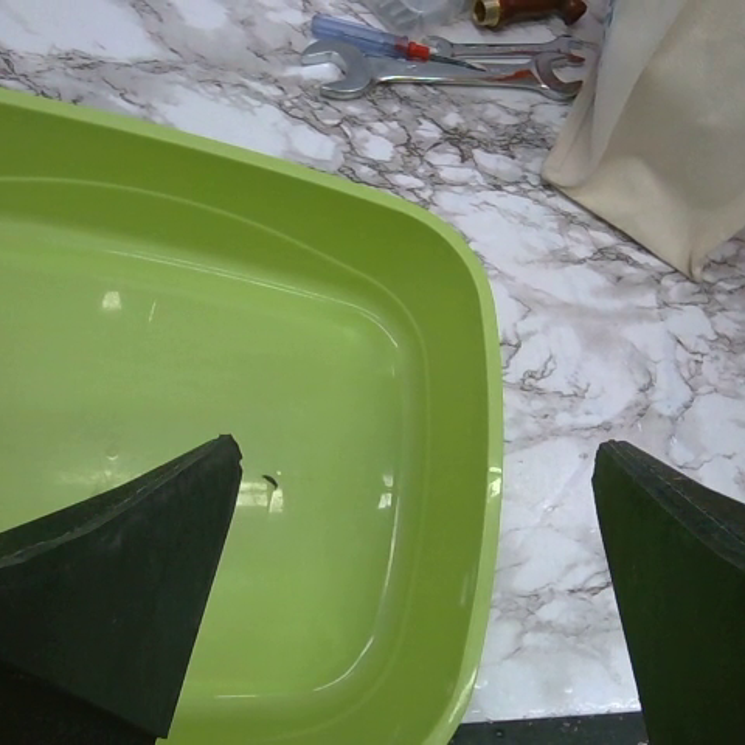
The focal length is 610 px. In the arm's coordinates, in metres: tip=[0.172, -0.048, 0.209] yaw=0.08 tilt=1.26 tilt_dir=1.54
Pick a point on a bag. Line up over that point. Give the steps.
Bag: pixel (714, 101)
Going straight down, the gripper lands at: (322, 542)
Offset right in the picture ~ 0.210 m
Offset up in the picture ~ 0.259 m
Picture right, in the arm's axes = (cos(yaw), sin(yaw)) = (cos(0.08), sin(0.08)) = (0.997, 0.080)
Picture up, in the arm's axes = (-sin(yaw), cos(yaw)) = (-0.080, 0.997)
Move = offset right * picture right + offset up * picture up = 0.210 * (0.997, 0.080) + 0.259 * (-0.080, 0.997) = (0.189, 0.275) m
New position = tip + move = (0.172, -0.048) + (0.189, 0.275) = (0.361, 0.227) m
Distance to move = sqrt(0.189**2 + 0.275**2) = 0.334 m
Lined up before the move (within 0.02 m)? 0.334 >= 0.02, so no
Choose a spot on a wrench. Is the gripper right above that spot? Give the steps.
Wrench: pixel (363, 70)
Going straight down, the gripper lands at: (322, 542)
Offset right in the picture ~ 0.006 m
Offset up in the picture ~ 0.329 m
Picture right, in the arm's axes = (cos(yaw), sin(yaw)) = (cos(0.08), sin(0.08)) = (0.997, 0.080)
Picture up, in the arm's axes = (-sin(yaw), cos(yaw)) = (-0.080, 0.997)
Move = offset right * picture right + offset up * picture up = 0.006 * (0.997, 0.080) + 0.329 * (-0.080, 0.997) = (-0.020, 0.328) m
New position = tip + move = (0.172, -0.048) + (-0.020, 0.328) = (0.152, 0.280) m
Distance to move = sqrt((-0.020)**2 + 0.328**2) = 0.329 m
Lined up (within 0.02 m)? 0.329 >= 0.02, so no
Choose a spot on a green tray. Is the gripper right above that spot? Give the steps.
Green tray: pixel (159, 291)
Going straight down, the gripper lands at: (322, 542)
Offset right in the picture ~ -0.101 m
Offset up in the picture ~ 0.133 m
Picture right, in the arm's axes = (cos(yaw), sin(yaw)) = (cos(0.08), sin(0.08)) = (0.997, 0.080)
Picture up, in the arm's axes = (-sin(yaw), cos(yaw)) = (-0.080, 0.997)
Move = offset right * picture right + offset up * picture up = -0.101 * (0.997, 0.080) + 0.133 * (-0.080, 0.997) = (-0.111, 0.125) m
New position = tip + move = (0.172, -0.048) + (-0.111, 0.125) = (0.061, 0.077) m
Distance to move = sqrt((-0.111)**2 + 0.125**2) = 0.167 m
Lined up (within 0.02 m)? 0.167 >= 0.02, so no
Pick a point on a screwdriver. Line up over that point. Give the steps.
Screwdriver: pixel (370, 39)
Going straight down, the gripper lands at: (322, 542)
Offset right in the picture ~ 0.009 m
Offset up in the picture ~ 0.357 m
Picture right, in the arm's axes = (cos(yaw), sin(yaw)) = (cos(0.08), sin(0.08)) = (0.997, 0.080)
Picture up, in the arm's axes = (-sin(yaw), cos(yaw)) = (-0.080, 0.997)
Move = offset right * picture right + offset up * picture up = 0.009 * (0.997, 0.080) + 0.357 * (-0.080, 0.997) = (-0.020, 0.357) m
New position = tip + move = (0.172, -0.048) + (-0.020, 0.357) = (0.152, 0.309) m
Distance to move = sqrt((-0.020)**2 + 0.357**2) = 0.358 m
Lined up before the move (within 0.02 m)? 0.358 >= 0.02, so no
